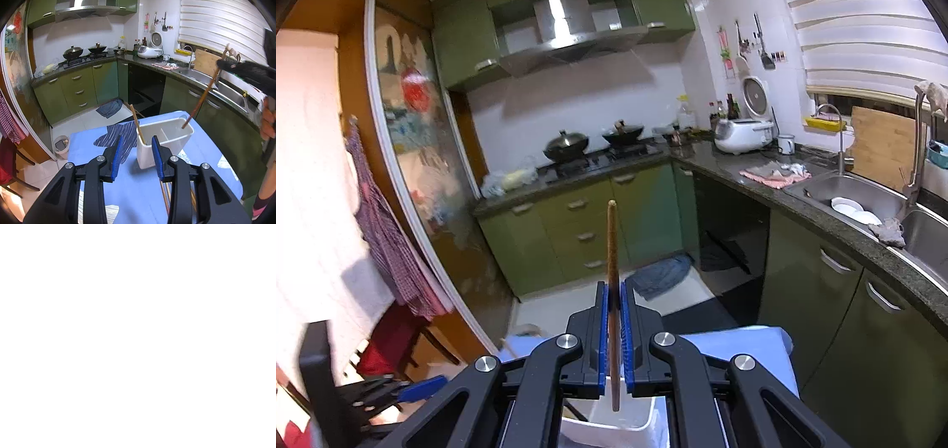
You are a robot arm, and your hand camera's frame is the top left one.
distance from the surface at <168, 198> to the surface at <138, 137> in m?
0.225 m
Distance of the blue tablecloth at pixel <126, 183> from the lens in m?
0.277 m
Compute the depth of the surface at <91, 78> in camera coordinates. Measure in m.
1.348 m
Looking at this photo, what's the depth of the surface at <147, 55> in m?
1.267 m
